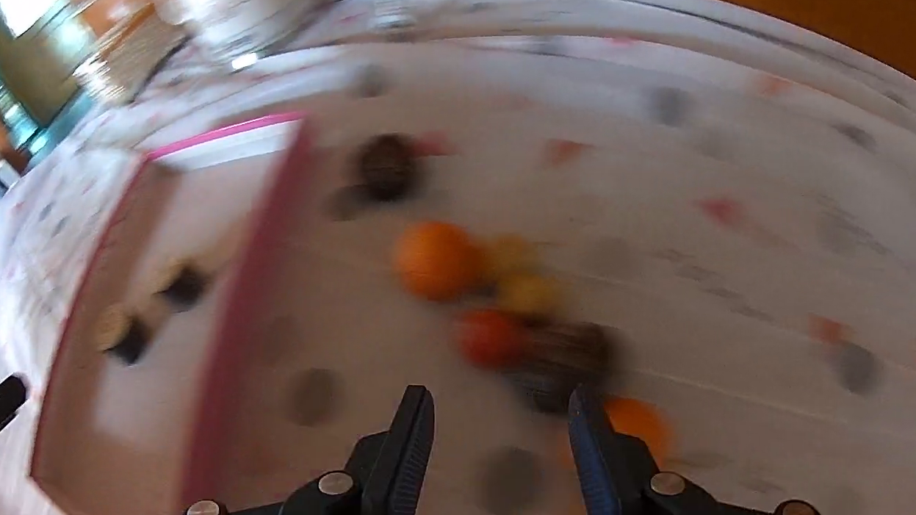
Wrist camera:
To fit around the red tomato, the fingers should spread three centimetres.
The red tomato is at a depth of nineteen centimetres.
The distance from the camera to the pink-rimmed cardboard tray near (128, 445) is nineteen centimetres.
